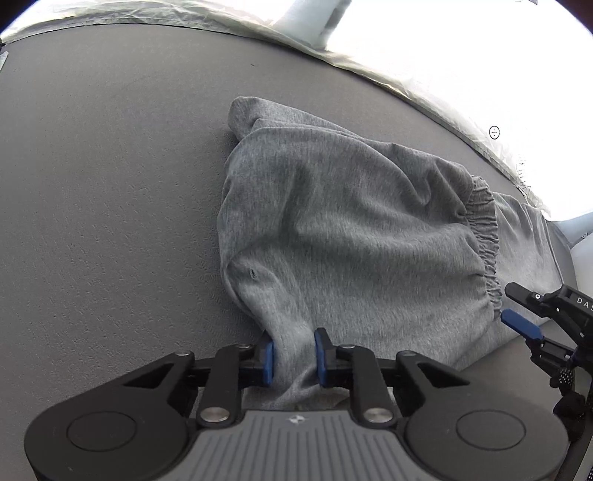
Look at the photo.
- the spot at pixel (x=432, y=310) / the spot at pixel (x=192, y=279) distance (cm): 17
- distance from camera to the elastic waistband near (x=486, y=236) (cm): 21
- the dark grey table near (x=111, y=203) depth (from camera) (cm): 16
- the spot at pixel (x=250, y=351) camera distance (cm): 10
